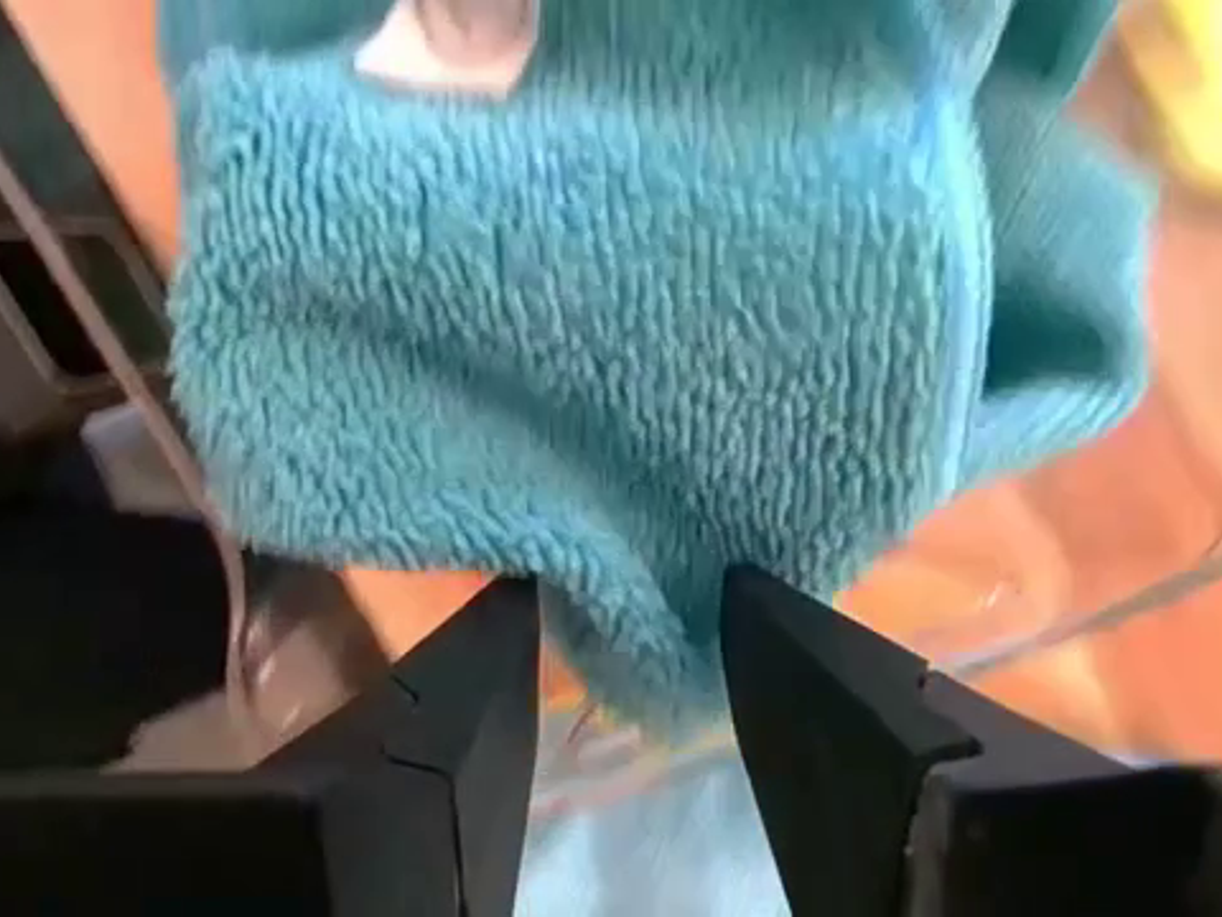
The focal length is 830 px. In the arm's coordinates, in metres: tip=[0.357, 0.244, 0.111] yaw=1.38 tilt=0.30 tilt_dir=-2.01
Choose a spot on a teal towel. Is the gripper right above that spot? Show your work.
Teal towel: pixel (625, 327)
Where the gripper would land: (640, 602)
Offset right in the image ≈ -0.003 m
Offset up in the image ≈ 0.036 m
Image right, in the arm's axes = (cos(yaw), sin(yaw)) = (cos(1.38), sin(1.38)) = (0.190, 0.982)
Image up, in the arm's axes = (-sin(yaw), cos(yaw)) = (-0.982, 0.190)
Move = offset right × image right + offset up × image up = -0.003 × (0.190, 0.982) + 0.036 × (-0.982, 0.190) = (-0.036, 0.004) m
New position = tip + move = (0.357, 0.244) + (-0.036, 0.004) = (0.321, 0.248) m
Length of the move = √((-0.036)² + 0.004²) = 0.036 m
Lined up (within 0.02 m)? 0.036 ≥ 0.02, so no
